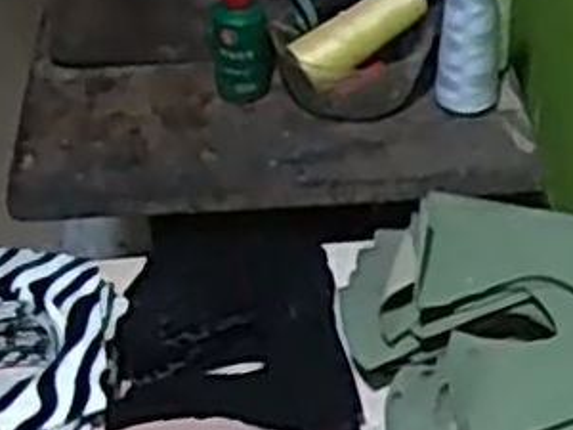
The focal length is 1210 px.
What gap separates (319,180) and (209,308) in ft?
0.629

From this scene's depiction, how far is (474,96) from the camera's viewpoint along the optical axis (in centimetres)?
91.3

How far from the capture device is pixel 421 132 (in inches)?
36.12

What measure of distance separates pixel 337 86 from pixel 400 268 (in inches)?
10.44

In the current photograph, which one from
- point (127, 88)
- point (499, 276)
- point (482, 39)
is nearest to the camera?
point (499, 276)

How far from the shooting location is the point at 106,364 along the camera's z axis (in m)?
0.676

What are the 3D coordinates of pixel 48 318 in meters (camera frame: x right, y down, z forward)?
(-0.136, 0.059, 0.699)

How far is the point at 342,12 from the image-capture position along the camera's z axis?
2.940 ft

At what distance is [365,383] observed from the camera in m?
0.699

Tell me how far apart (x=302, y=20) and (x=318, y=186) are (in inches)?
5.15

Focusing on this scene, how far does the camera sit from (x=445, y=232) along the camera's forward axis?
2.265 feet

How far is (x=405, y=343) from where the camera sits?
68.3 cm

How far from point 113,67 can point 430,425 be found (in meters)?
0.464

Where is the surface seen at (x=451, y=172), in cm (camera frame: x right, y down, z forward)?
(11.9, -3.0, 87.4)

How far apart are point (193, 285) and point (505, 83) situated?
31.5cm

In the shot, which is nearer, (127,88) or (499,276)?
(499,276)

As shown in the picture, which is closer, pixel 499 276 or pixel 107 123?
pixel 499 276

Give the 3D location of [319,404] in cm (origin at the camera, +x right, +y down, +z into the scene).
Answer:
(1.8, 10.4, 67.1)

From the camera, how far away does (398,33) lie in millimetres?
928

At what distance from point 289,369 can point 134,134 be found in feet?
0.942

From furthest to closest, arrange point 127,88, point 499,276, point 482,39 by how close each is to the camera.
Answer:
point 127,88
point 482,39
point 499,276

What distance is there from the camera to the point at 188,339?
2.352 feet
